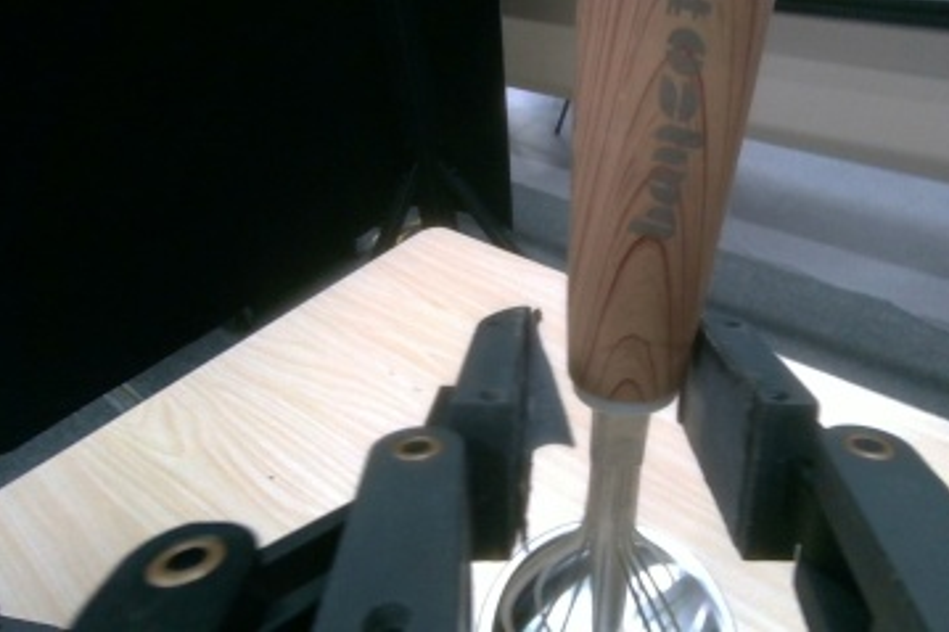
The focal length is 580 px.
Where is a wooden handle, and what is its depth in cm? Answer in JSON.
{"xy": [670, 48], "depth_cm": 7.1}
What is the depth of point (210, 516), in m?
0.396
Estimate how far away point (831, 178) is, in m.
2.090
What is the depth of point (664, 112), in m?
0.075
